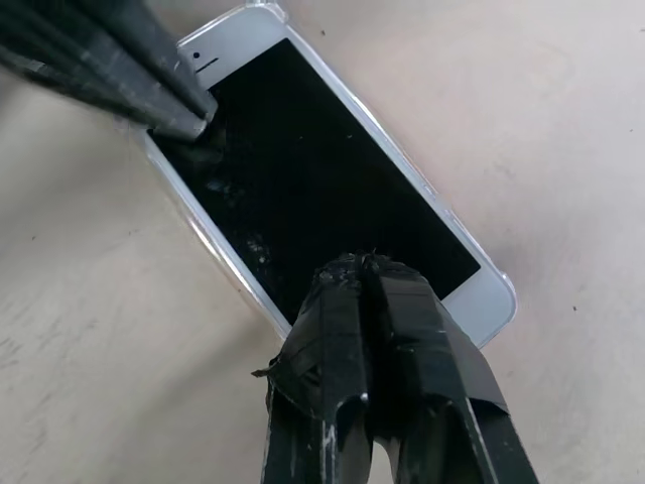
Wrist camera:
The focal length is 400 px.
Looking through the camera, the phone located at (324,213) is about 11.1 centimeters away.
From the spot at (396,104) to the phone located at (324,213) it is 4.4 centimeters.
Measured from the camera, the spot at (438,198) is 11.7 centimeters away.
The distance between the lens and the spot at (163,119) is 10.2 centimeters.
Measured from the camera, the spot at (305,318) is 7.1 centimeters away.
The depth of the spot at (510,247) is 11.7 centimeters.
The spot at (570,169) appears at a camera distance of 12.5 centimeters.
